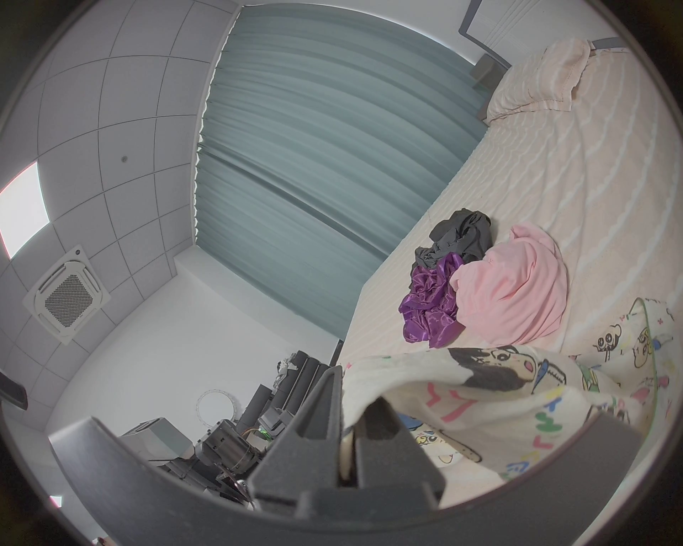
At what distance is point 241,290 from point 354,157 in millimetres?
2267

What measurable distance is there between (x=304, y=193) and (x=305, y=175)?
0.166 meters

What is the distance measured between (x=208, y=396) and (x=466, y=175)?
10.371 ft

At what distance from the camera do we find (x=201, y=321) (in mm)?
2234

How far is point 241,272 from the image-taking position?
2549mm

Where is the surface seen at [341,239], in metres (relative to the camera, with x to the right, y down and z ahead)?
(0.006, -0.322, 1.760)

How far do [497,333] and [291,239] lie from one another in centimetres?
193.1

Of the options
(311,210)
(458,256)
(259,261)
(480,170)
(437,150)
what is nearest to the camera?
(458,256)

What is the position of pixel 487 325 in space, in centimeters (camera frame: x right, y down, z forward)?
(22.9, 8.1, 23.6)

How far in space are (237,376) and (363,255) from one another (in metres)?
2.226

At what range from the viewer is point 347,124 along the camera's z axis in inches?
45.89

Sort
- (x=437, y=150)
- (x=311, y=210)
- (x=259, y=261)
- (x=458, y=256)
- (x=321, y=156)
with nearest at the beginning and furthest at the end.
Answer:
(x=458, y=256)
(x=437, y=150)
(x=321, y=156)
(x=311, y=210)
(x=259, y=261)

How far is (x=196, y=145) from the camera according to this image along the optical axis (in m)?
1.546

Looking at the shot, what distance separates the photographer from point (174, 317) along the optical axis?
6.767ft

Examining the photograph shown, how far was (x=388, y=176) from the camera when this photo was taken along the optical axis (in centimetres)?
130.6

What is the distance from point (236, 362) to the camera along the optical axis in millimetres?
2148

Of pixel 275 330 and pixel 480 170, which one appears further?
pixel 275 330

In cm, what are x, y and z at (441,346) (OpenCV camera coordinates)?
(23.1, 16.9, 37.7)

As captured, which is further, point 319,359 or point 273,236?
point 319,359

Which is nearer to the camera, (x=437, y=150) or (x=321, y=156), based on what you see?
(x=437, y=150)

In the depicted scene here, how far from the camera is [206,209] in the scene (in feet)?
6.812

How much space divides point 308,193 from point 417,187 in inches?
36.78

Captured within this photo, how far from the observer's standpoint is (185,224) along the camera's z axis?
215.8cm
